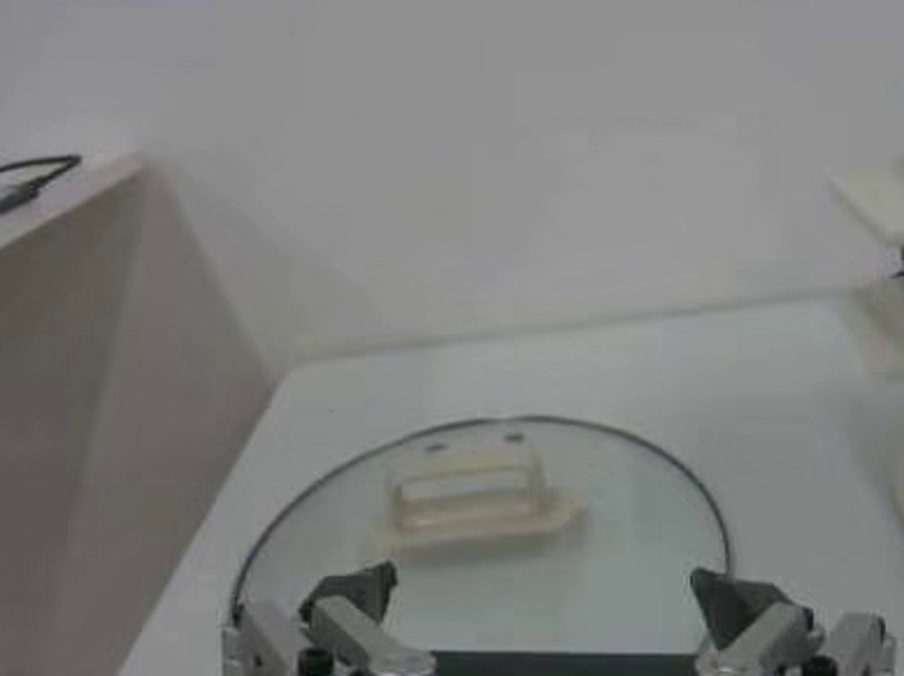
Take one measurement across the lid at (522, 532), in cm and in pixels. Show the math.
Actual size ~ 28.0 cm
Endpoints: (269, 529), (727, 536)
Size in the image = sqrt((727 - 269)**2 + (536 - 529)**2) = 458 px
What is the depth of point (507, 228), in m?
0.64
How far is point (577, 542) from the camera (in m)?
0.43
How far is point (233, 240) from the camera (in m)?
0.65
